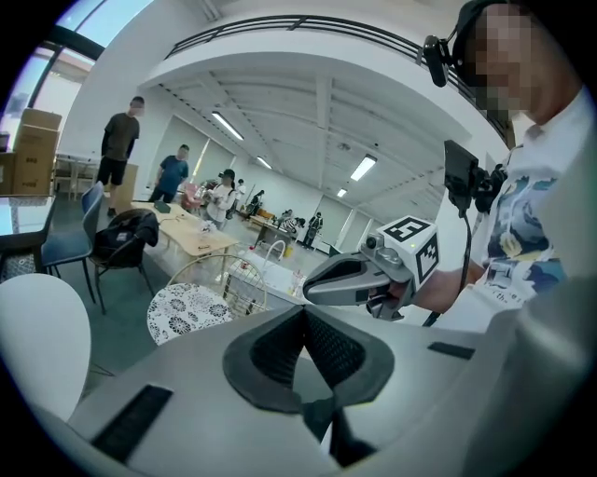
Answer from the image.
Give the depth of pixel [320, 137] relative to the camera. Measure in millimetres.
2249

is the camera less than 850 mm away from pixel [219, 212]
No.

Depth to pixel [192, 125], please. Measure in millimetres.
2961

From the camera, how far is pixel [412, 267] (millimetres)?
140

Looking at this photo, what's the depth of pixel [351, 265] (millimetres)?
198

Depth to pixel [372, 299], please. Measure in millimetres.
169

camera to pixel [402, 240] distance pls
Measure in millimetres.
160

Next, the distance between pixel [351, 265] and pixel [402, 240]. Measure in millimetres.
78

